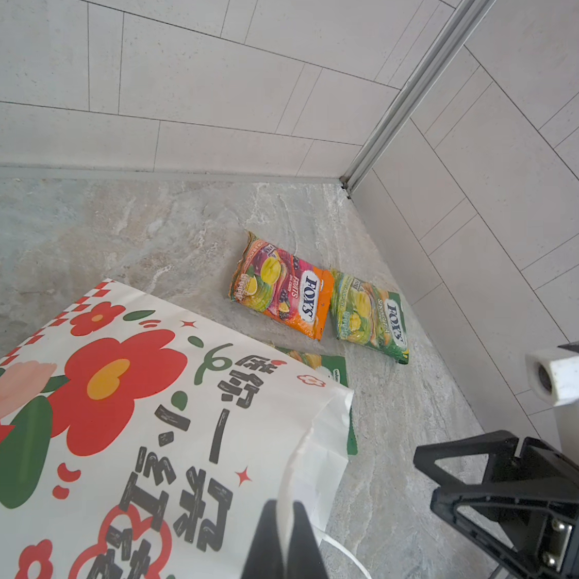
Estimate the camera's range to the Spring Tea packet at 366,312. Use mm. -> Roughly 630 mm from the viewpoint.
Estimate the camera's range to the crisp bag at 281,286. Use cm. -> Close to 56.4 cm.
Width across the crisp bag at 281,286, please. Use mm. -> It measures about 167 mm.
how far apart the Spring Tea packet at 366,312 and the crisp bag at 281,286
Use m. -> Around 0.174 m.
